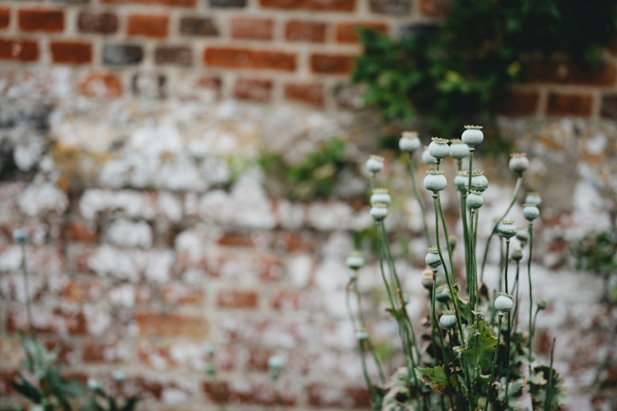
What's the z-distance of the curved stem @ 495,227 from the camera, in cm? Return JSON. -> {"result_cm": 111}
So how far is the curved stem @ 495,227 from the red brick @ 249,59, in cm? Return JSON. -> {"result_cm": 77}
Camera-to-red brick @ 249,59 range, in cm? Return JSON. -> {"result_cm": 161}
